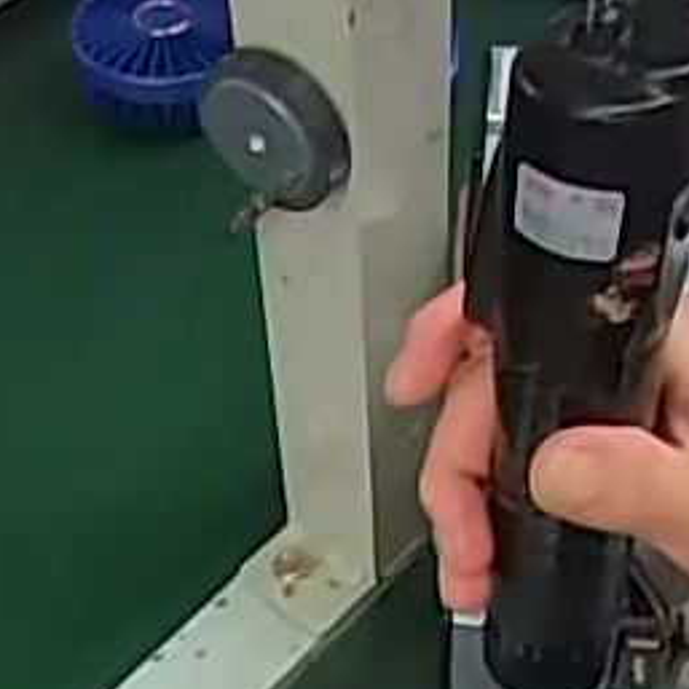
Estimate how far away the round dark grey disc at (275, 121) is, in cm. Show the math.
Edge pixels: (230, 51), (320, 206)
Real size: about 4.6 cm
Apparent size = sqrt((320 - 230)^2 + (206 - 51)^2) = 179 px
Focal length: about 1510 px
Depth = focal length * real size / apparent size = 1510 * 4.6 / 179 = 38.8 cm
